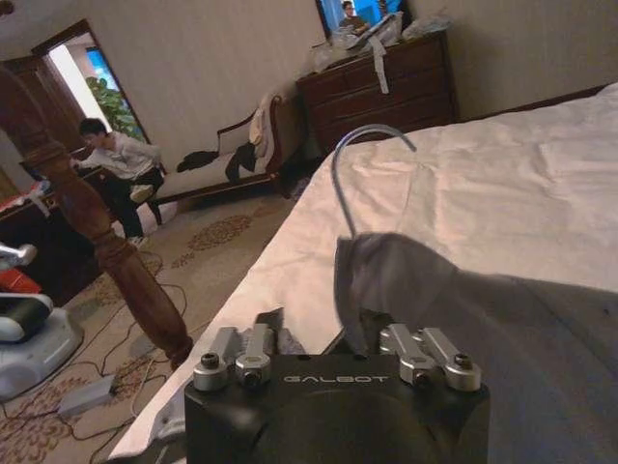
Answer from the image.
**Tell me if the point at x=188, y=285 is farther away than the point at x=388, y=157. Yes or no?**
yes

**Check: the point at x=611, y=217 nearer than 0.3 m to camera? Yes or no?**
no

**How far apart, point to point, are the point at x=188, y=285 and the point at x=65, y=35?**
approx. 3.42 m

